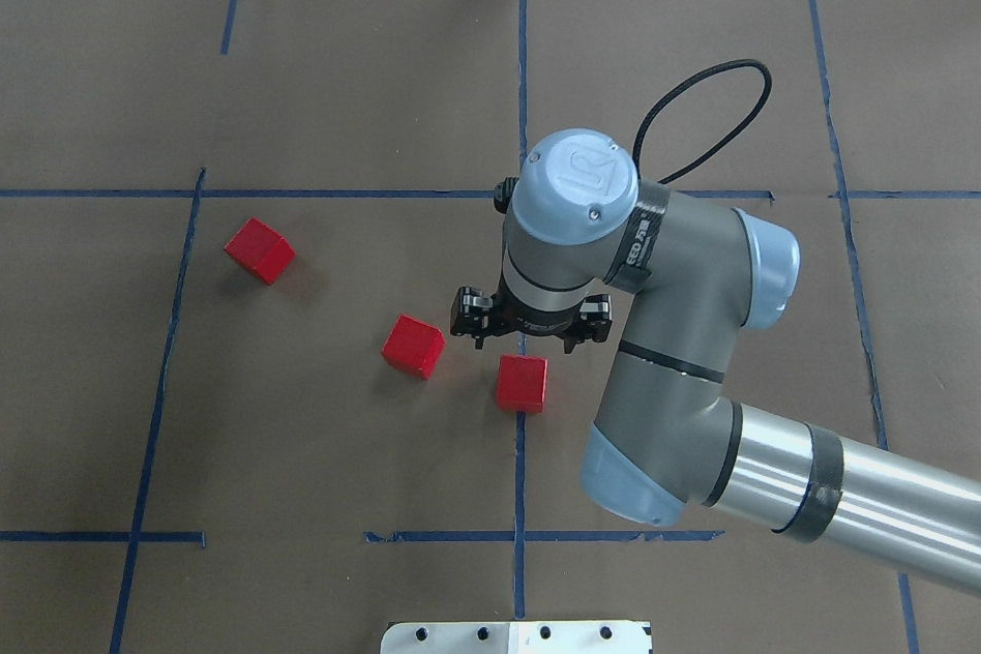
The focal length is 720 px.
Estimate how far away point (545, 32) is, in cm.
98.5
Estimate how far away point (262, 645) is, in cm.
71.5
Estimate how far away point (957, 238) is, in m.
0.88
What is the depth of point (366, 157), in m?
0.92
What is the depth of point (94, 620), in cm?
72.0
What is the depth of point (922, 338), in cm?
83.2
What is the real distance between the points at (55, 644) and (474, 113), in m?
0.73
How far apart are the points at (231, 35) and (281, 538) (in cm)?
65.5
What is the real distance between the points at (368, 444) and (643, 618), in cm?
33.8
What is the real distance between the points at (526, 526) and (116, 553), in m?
0.42
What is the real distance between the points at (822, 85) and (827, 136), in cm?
7.7
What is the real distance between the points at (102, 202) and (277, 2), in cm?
34.9
